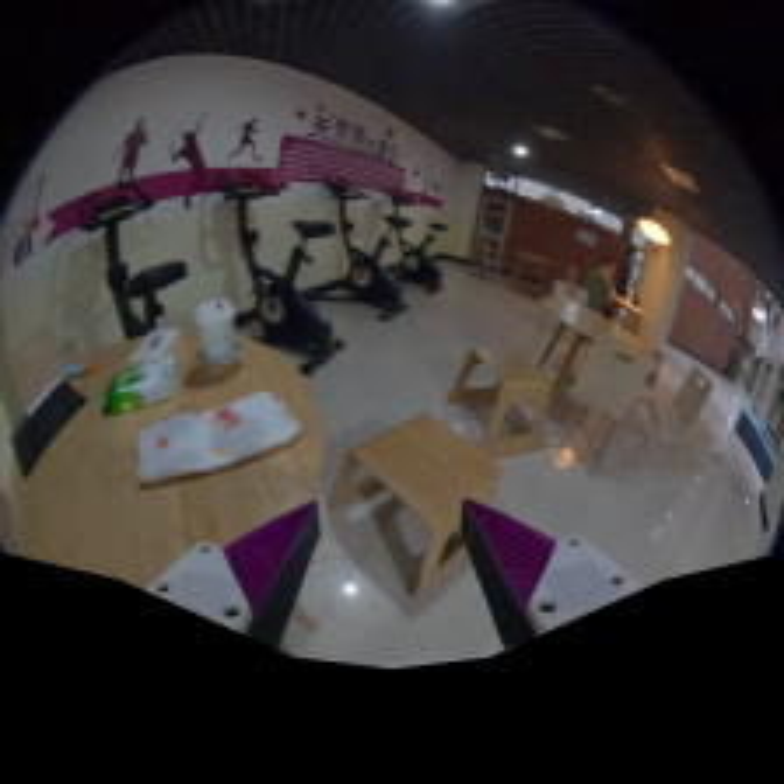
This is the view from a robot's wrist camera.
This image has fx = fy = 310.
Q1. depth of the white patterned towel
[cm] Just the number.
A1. 48.4

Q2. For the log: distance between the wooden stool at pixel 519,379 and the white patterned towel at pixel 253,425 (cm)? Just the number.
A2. 142.5

